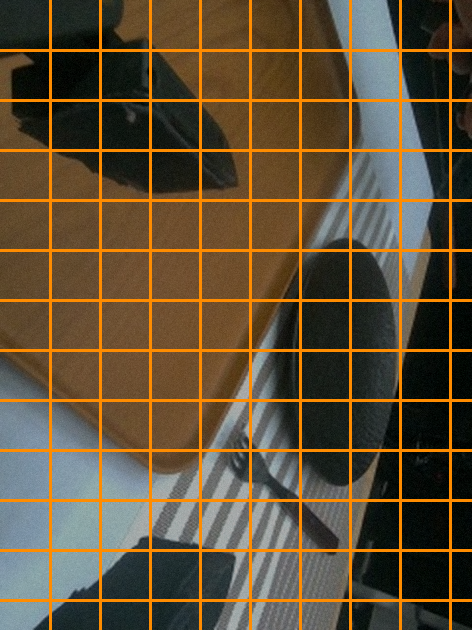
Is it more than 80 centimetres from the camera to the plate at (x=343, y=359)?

No.

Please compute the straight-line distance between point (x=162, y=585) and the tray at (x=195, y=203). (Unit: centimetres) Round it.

Approx. 21 centimetres.

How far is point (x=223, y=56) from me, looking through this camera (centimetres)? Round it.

Approx. 27 centimetres.

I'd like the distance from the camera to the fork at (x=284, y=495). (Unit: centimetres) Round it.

Approx. 31 centimetres.

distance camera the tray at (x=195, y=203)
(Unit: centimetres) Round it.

Approx. 25 centimetres.

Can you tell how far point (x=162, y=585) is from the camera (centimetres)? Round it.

Approx. 8 centimetres.

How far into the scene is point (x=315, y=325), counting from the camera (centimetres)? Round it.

Approx. 35 centimetres.

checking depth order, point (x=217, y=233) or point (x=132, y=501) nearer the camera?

Point (x=132, y=501).

